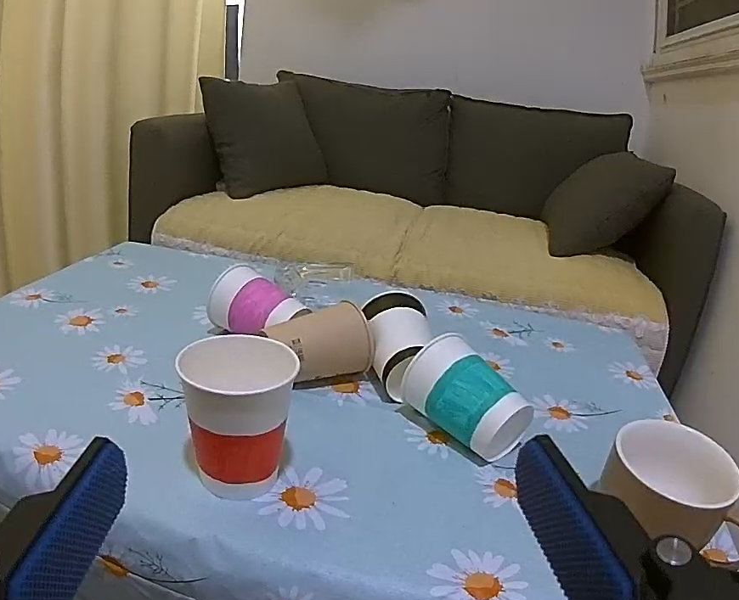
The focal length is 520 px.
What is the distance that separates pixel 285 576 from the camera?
26.6 cm

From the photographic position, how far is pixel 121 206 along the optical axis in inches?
50.81

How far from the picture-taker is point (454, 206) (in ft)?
4.629

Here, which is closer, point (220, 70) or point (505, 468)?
point (505, 468)

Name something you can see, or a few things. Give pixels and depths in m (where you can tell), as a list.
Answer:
- red band (238, 458)
- pink-banded cup (250, 298): 0.495 m
- plain brown cup (324, 339): 0.440 m
- daisy tablecloth table (408, 555): 0.284 m
- black-and-white cup (397, 335): 0.446 m
- teal-banded cup (466, 397): 0.373 m

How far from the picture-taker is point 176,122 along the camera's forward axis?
3.684 feet

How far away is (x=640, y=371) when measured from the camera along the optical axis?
546mm

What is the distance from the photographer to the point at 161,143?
1.101m

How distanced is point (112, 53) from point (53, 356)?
1.145 m

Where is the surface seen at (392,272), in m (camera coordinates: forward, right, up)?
(1.021, 0.044, 0.053)

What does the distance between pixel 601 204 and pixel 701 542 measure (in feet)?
3.050

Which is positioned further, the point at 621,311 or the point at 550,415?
the point at 621,311

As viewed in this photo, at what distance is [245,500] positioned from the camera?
1.020ft

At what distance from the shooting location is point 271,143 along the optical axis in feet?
4.201

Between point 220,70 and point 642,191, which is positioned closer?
point 642,191

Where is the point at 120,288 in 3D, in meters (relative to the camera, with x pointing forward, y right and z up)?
(0.603, -0.310, 0.016)

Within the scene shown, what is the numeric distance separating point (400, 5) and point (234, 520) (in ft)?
5.416

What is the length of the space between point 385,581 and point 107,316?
423 mm
